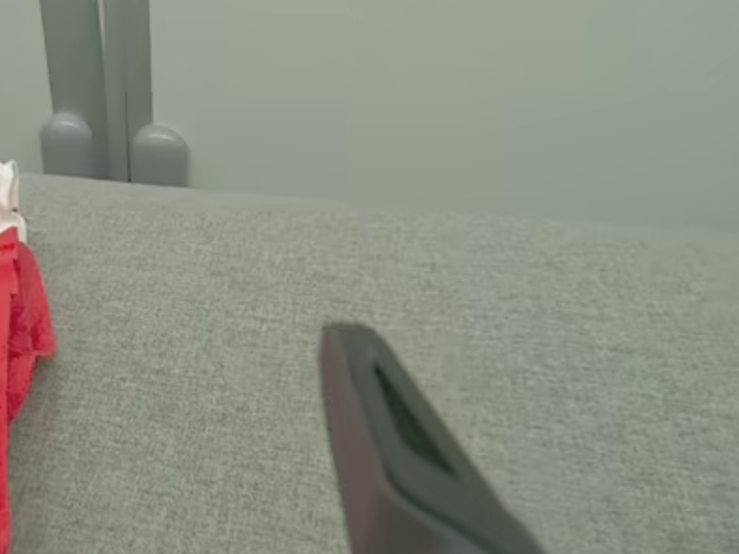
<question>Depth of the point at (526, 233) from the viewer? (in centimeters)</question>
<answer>It's roughly 33.3 centimeters from the lens.</answer>
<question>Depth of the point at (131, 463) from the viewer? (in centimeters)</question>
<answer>It's roughly 21.6 centimeters from the lens.</answer>
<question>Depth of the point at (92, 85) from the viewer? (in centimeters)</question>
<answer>It's roughly 60.6 centimeters from the lens.</answer>
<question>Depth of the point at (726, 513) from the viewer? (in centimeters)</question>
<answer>It's roughly 23.6 centimeters from the lens.</answer>
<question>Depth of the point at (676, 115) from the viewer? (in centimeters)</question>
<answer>It's roughly 60.0 centimeters from the lens.</answer>
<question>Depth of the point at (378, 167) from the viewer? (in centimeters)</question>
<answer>It's roughly 62.7 centimeters from the lens.</answer>
